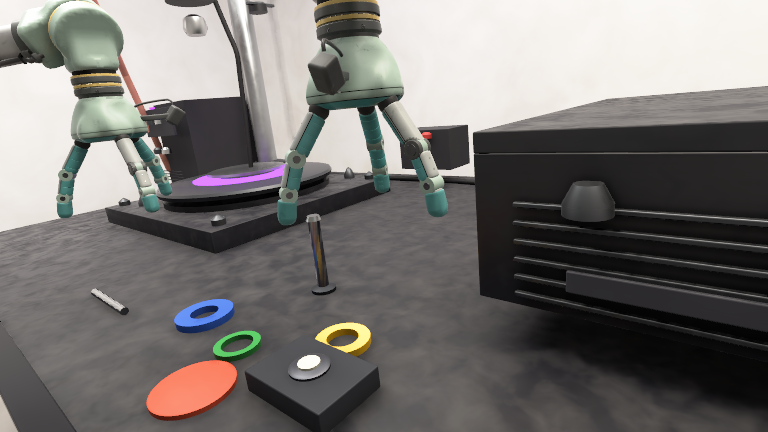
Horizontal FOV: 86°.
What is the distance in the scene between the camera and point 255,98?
5.727 ft

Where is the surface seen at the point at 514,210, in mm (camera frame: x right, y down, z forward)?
(150, -6, 475)

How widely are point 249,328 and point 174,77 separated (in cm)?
331.1

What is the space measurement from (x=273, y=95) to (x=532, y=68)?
8.143ft

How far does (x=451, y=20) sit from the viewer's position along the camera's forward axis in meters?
2.818

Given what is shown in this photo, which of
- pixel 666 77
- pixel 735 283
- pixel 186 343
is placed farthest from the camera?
pixel 666 77

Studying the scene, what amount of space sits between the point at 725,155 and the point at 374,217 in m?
0.886

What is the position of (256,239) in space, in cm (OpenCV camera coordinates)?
(-33.3, 6.1, 108.1)

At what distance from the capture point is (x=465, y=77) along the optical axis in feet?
9.395

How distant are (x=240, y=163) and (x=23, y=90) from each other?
191.5cm

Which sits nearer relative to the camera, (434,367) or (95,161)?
(434,367)

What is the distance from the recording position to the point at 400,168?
135.57 inches

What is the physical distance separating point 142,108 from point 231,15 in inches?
20.86

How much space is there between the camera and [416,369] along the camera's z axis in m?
0.492

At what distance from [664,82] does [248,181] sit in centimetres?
216.8

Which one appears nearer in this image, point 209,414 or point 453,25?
point 209,414

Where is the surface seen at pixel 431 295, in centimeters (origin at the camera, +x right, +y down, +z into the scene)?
(7.7, 12.9, 67.2)

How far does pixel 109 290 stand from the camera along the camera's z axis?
840 millimetres

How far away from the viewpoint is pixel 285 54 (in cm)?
396.7

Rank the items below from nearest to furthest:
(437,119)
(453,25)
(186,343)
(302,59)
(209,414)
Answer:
(209,414), (186,343), (453,25), (437,119), (302,59)

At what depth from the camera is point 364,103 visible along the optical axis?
1.193ft

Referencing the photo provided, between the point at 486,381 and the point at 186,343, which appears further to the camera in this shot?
the point at 186,343

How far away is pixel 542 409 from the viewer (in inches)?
16.17
